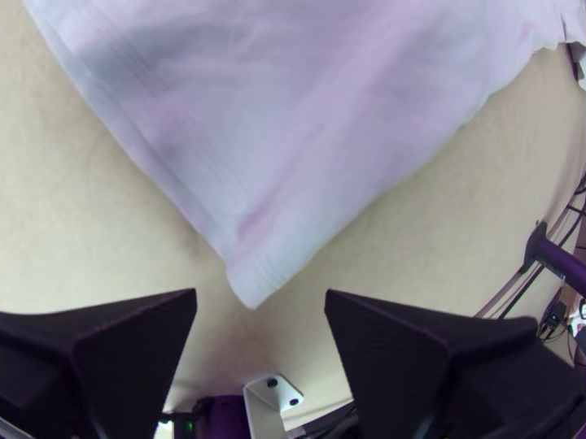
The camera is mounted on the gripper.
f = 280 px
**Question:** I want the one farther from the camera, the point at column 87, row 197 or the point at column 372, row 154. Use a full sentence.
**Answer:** Of the point at column 87, row 197 and the point at column 372, row 154, the one farther from the camera is the point at column 372, row 154.

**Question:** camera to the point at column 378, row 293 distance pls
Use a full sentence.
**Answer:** Measured from the camera, the point at column 378, row 293 is 0.168 meters away.

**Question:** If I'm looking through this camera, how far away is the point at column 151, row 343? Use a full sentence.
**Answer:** Relative to the camera, the point at column 151, row 343 sits at a depth of 0.065 meters.

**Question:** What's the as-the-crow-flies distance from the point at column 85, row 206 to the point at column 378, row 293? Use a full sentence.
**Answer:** The point at column 378, row 293 lies at a distance from the point at column 85, row 206 of about 0.169 meters.

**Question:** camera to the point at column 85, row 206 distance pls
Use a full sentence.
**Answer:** The estimated depth of the point at column 85, row 206 from the camera is 0.098 meters.

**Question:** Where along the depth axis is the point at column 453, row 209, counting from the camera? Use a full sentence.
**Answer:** In this image, the depth of the point at column 453, row 209 is roughly 0.162 meters.

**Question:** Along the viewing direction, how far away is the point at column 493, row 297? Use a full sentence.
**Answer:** Along the camera's viewing axis, the point at column 493, row 297 is 0.239 meters out.

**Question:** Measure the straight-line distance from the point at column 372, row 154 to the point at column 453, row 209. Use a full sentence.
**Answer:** From the point at column 372, row 154 to the point at column 453, row 209 it is 0.081 meters.

